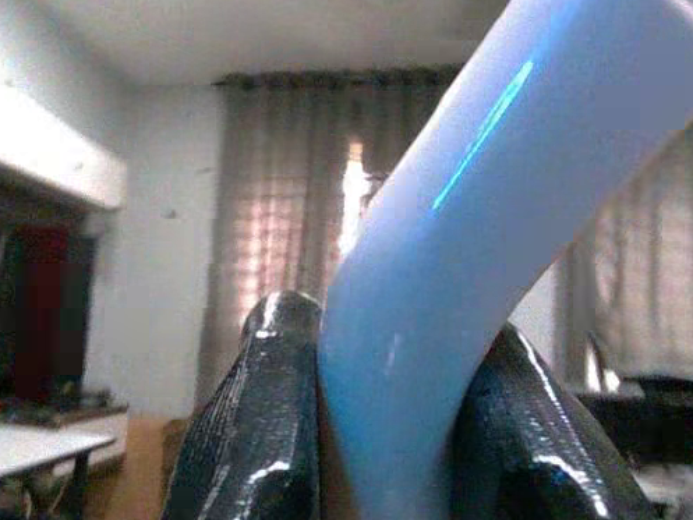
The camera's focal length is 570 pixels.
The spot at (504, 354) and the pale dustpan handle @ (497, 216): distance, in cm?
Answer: 1.9 centimetres
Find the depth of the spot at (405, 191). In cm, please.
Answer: 6.7 centimetres
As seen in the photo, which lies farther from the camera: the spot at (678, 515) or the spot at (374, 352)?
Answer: the spot at (678, 515)
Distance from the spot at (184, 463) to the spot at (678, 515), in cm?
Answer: 105.6 centimetres
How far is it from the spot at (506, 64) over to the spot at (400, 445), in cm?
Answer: 4.6 centimetres
